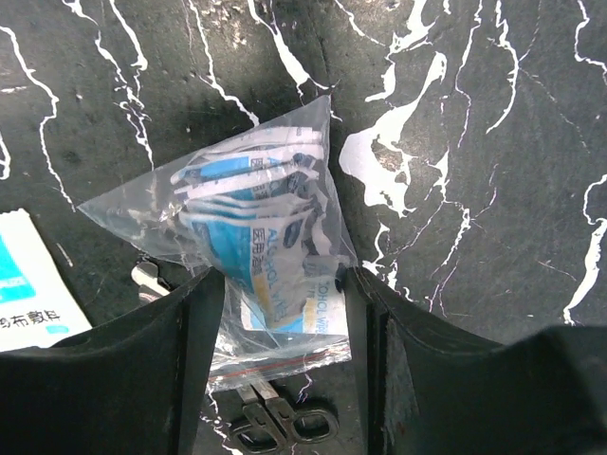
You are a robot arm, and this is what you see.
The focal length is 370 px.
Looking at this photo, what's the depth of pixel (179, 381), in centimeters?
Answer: Approximately 9.0 centimeters
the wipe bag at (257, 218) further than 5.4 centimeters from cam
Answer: Yes
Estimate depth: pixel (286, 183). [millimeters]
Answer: Approximately 116 millimeters
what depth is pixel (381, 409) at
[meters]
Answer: Approximately 0.087 meters
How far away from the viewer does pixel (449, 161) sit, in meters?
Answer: Approximately 0.137 meters
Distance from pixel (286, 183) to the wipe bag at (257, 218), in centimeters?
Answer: Approximately 1.4 centimeters
